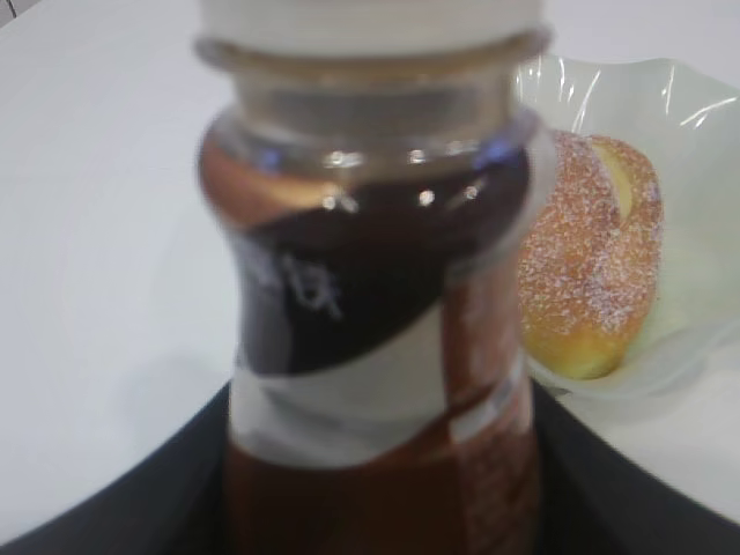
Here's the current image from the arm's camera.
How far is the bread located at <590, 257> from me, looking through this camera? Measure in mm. 181 mm.
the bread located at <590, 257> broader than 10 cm Nope.
